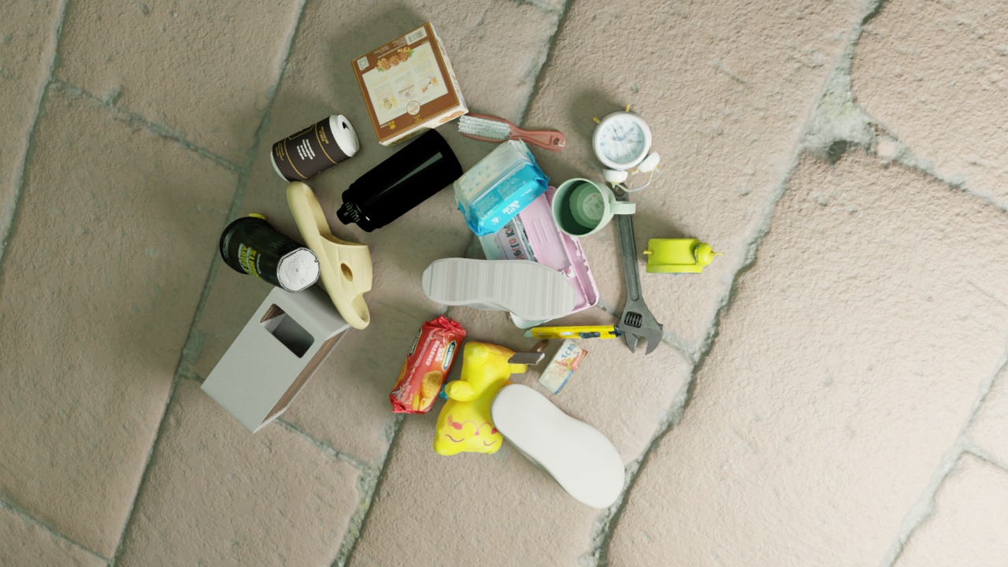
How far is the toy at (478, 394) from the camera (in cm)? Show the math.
Edges: (491, 343), (455, 455)
Physical size across the line of sight ≈ 18.9 cm
Size in pixels = √((491 − 455)² + (455 − 343)²) = 118 px
Focal length ≈ 720 px
Distance from the camera = focal length × physical size / size in pixels = 720 × 18.9 / 118 = 115.3 cm
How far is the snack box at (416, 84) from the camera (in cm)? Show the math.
Edges: (389, 41), (426, 130)
Physical size across the line of sight ≈ 14.8 cm
Size in pixels = √((426 − 389)² + (130 − 41)²) = 96 px
Distance from the camera = focal length × physical size / size in pixels = 720 × 14.8 / 96 = 111.0 cm
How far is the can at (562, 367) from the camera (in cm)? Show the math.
Edges: (576, 344), (546, 389)
Physical size across the line of sight ≈ 8.5 cm
Size in pixels = √((576 − 546)² + (389 − 344)²) = 54 px
Distance from the camera = focal length × physical size / size in pixels = 720 × 8.5 / 54 = 113.3 cm
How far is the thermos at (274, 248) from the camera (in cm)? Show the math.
Edges: (225, 227), (310, 286)
Physical size across the line of sight ≈ 16.4 cm
Size in pixels = √((310 − 225)² + (286 − 227)²) = 103 px
Distance from the camera = focal length × physical size / size in pixels = 720 × 16.4 / 103 = 114.6 cm
